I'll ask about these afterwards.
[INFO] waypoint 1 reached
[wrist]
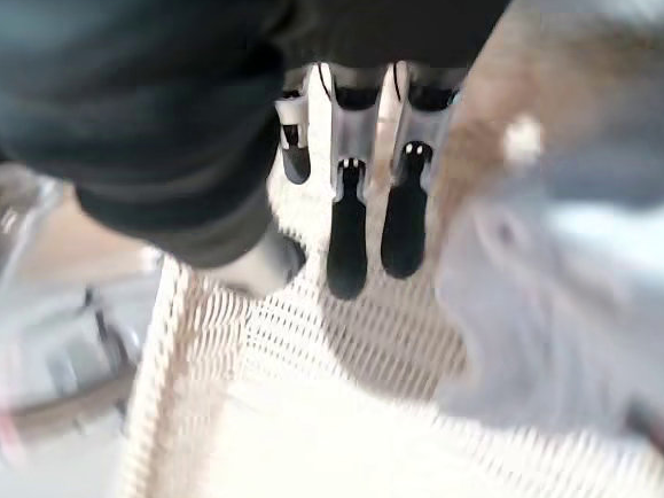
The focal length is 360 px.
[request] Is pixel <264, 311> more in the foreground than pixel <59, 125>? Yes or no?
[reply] no
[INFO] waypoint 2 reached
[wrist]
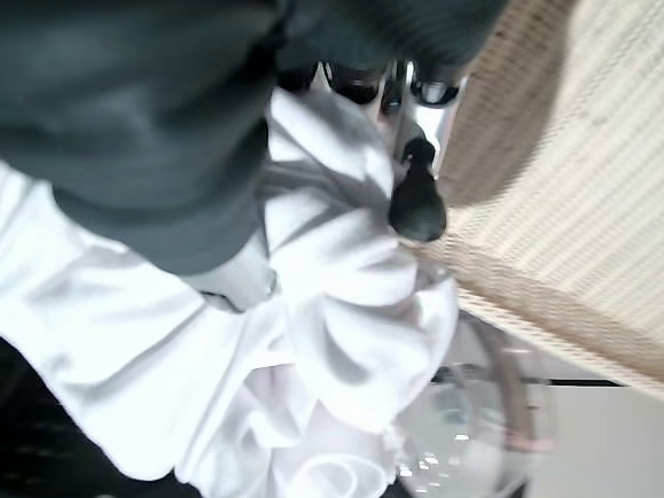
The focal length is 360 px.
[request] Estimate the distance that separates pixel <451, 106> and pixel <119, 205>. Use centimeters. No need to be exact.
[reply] 10 cm
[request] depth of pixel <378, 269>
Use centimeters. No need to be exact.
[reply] 10 cm
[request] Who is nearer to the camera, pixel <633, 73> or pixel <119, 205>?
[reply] pixel <119, 205>
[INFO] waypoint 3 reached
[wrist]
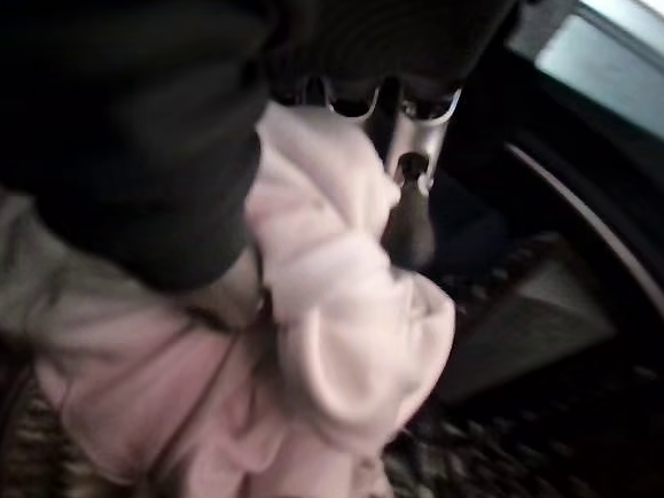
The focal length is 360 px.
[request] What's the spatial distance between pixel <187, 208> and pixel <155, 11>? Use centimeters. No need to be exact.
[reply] 4 cm
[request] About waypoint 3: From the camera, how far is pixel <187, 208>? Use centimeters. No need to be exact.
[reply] 8 cm
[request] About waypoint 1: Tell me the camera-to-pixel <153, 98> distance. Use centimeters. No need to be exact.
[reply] 6 cm
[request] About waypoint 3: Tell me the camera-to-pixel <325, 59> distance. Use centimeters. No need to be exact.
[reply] 7 cm
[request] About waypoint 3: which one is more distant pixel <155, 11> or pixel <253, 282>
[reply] pixel <253, 282>
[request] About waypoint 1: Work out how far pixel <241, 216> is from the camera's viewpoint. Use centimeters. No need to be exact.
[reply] 10 cm
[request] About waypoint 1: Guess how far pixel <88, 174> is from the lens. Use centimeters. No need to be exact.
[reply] 7 cm
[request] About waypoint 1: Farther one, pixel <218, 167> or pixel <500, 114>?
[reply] pixel <500, 114>
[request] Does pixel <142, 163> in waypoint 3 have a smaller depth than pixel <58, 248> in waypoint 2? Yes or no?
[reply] yes
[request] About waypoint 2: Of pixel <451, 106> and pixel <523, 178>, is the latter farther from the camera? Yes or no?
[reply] yes
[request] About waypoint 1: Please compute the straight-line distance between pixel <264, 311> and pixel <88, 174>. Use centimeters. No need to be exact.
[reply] 19 cm
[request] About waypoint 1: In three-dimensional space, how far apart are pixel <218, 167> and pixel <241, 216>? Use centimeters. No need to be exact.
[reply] 2 cm
